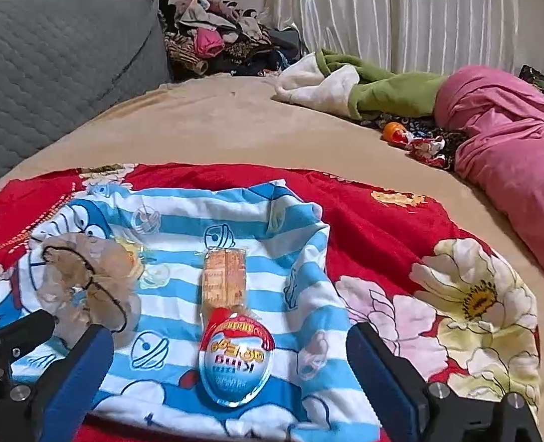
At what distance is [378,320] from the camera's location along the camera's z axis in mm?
258

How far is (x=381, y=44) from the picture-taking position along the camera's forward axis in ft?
6.580

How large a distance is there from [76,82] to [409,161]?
104.9 centimetres

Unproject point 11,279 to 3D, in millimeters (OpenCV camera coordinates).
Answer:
(-255, 55, 219)

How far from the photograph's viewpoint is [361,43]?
202.2 cm

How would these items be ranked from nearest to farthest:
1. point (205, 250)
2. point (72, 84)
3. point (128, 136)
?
point (205, 250), point (128, 136), point (72, 84)

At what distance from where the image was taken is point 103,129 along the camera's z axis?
29.13 inches

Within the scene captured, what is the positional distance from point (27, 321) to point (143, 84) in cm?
139.7

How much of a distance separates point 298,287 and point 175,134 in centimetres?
55.6

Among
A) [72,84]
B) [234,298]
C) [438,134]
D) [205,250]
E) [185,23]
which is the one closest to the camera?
[234,298]

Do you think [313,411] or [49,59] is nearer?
[313,411]

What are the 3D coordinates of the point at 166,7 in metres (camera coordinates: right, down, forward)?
(-0.599, -1.342, 1.495)

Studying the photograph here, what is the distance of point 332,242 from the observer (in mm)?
337

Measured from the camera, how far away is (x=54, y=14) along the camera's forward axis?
68.4 centimetres

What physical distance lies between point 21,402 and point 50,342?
8.62 inches

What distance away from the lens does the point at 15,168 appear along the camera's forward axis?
22.74 inches

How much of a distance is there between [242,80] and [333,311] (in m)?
1.352

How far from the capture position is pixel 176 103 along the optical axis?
96.5cm

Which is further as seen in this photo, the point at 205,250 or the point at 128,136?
the point at 128,136

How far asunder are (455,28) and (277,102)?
2.127m

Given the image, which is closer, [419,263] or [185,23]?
[419,263]

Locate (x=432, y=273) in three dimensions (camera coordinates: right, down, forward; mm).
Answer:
(159, 48, 271)

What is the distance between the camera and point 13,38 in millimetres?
541
